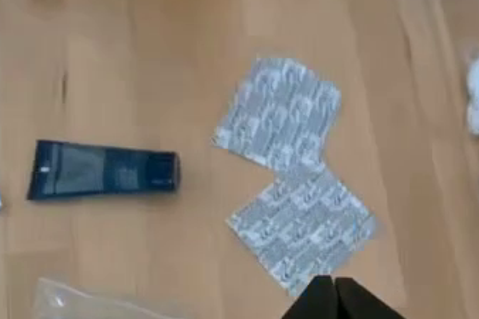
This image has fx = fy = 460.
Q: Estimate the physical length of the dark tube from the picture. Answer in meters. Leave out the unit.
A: 0.103
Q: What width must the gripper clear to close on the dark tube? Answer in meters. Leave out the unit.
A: 0.033
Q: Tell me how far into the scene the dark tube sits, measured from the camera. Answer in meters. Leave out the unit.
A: 0.318
